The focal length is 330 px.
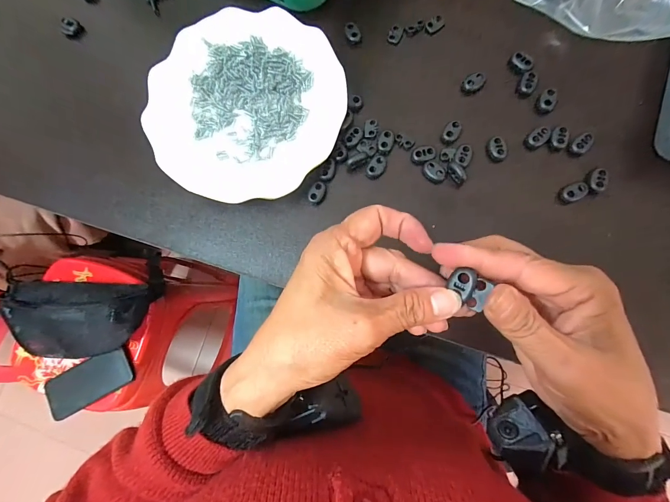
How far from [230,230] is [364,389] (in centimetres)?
18.7

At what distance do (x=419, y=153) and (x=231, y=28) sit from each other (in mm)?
213

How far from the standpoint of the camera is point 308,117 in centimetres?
31.1

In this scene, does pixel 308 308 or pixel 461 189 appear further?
pixel 461 189

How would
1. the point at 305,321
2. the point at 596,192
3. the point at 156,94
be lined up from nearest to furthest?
1. the point at 305,321
2. the point at 596,192
3. the point at 156,94

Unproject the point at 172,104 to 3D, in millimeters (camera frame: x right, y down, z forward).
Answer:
(-153, -139, 315)

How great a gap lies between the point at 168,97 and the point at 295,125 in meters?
0.12

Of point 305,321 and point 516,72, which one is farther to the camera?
point 516,72

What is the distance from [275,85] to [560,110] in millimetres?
254

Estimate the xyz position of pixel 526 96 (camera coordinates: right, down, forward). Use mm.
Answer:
(171, -139, 299)

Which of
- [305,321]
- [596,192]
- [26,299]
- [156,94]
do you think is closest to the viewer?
[305,321]

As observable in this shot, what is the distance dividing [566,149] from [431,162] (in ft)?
0.38

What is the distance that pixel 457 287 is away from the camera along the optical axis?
181 millimetres

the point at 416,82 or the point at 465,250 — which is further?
the point at 416,82

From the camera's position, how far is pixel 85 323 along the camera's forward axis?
0.59 meters

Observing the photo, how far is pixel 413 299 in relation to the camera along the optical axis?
0.18 meters

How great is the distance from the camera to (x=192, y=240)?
31.0 cm

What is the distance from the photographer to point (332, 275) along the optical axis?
178mm

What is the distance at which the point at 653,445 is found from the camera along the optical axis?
17.6 cm

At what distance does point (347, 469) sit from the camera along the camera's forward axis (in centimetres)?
17.2

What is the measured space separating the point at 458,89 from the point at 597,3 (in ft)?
0.43

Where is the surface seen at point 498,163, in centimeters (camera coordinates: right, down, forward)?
(14.6, -7.8, 29.7)

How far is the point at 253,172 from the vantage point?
303 millimetres
